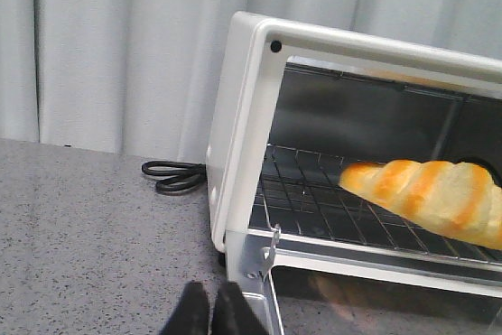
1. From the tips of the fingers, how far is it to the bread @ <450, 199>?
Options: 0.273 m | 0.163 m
0.273 m
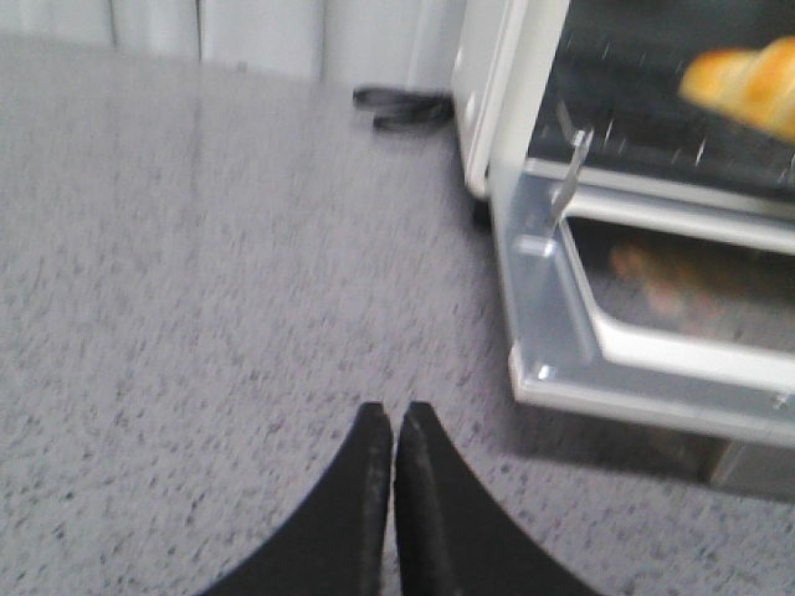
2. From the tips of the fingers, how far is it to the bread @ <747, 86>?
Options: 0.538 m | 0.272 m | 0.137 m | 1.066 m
0.272 m
